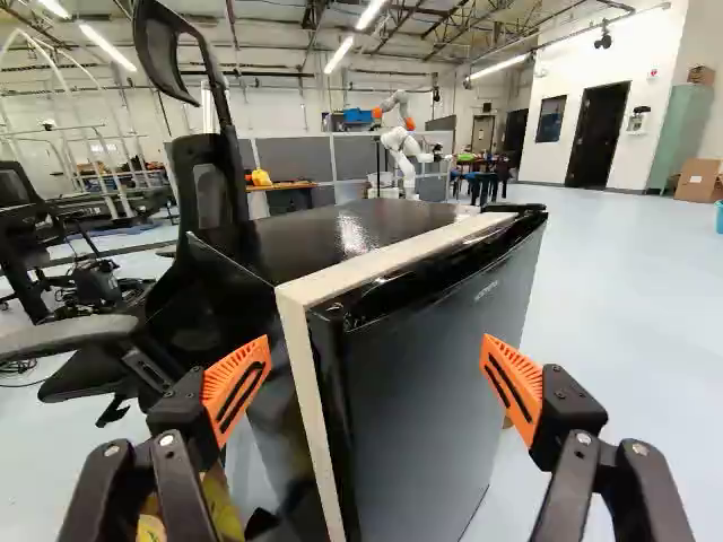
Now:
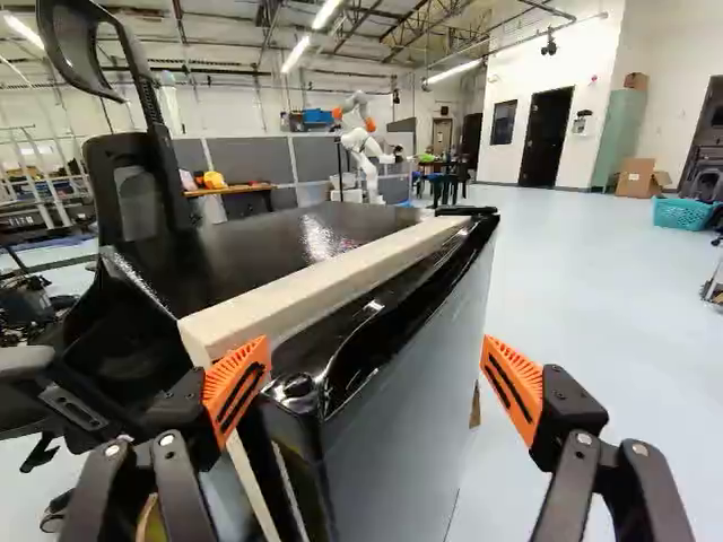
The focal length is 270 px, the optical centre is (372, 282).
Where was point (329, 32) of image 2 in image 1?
[372, 32]
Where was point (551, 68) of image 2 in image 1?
[605, 62]
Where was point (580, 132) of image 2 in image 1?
[636, 130]
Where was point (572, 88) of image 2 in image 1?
[628, 83]
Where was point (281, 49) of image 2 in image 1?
[325, 50]
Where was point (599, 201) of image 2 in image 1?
[655, 204]
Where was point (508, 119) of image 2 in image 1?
[556, 115]
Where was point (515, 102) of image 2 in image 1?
[564, 97]
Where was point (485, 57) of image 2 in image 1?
[533, 51]
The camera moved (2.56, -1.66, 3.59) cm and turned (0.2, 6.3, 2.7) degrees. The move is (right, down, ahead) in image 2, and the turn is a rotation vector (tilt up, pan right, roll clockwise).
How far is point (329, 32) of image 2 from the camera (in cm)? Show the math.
Same point in image 1: (372, 32)
Lens distortion: small
With the camera's turn undone = (372, 32) rotated by (-0.2, -6.3, -2.7) degrees = (330, 33)
Shift in x = 330 - 329 = 1 px, too small to triangulate
Depth ≈ 502.6 cm
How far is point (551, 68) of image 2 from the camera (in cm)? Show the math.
Same point in image 1: (605, 62)
Lens distortion: too large to triangulate
Depth ≈ 539.1 cm
